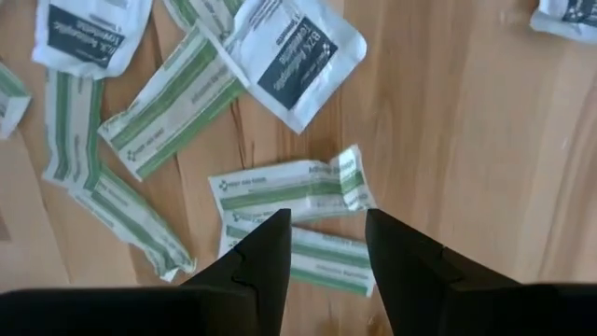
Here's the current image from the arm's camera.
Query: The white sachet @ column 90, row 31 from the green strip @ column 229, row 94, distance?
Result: 7.4 cm
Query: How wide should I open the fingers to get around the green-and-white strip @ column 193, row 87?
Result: 3.4 cm
